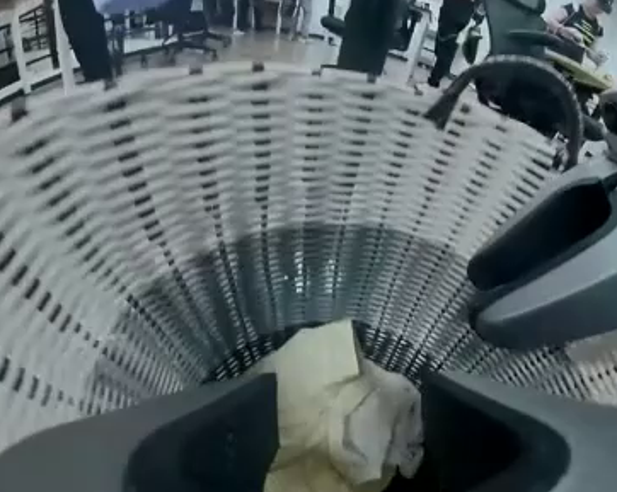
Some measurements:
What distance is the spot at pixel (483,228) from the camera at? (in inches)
8.4 in, roughly.
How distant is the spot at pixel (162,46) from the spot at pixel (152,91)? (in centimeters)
257.5 cm or so.
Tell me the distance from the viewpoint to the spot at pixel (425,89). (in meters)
The camera is 0.171 m from the spot at pixel (425,89).
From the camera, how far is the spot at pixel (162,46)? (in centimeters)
It's 175.5 cm away.
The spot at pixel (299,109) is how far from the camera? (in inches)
6.6 in from the camera.
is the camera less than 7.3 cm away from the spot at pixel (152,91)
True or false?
false
